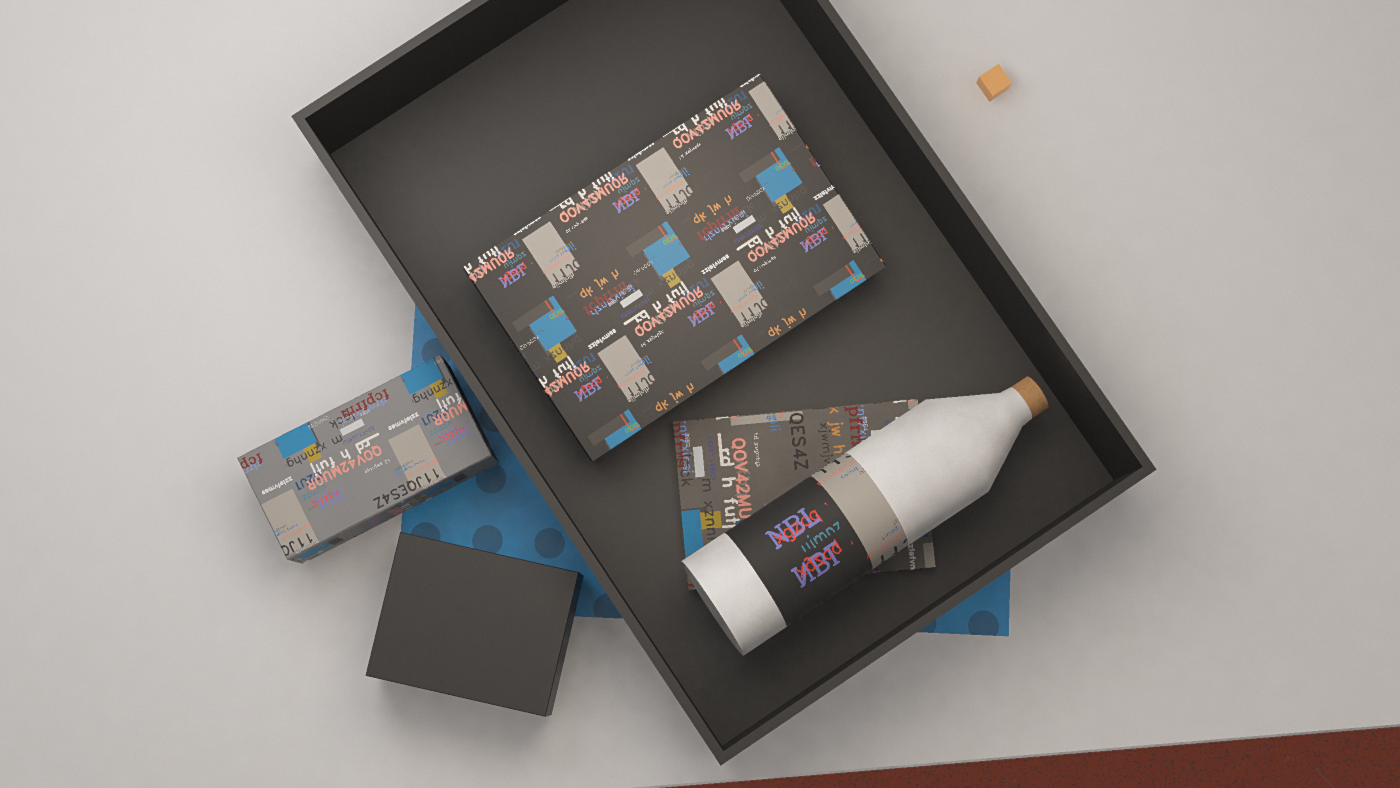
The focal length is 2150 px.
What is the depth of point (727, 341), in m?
1.706
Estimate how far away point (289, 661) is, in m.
1.735
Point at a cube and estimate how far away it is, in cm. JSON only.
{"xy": [994, 82], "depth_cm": 177.5}
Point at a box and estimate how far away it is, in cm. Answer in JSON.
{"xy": [368, 460], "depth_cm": 168.6}
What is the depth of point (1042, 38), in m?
1.800
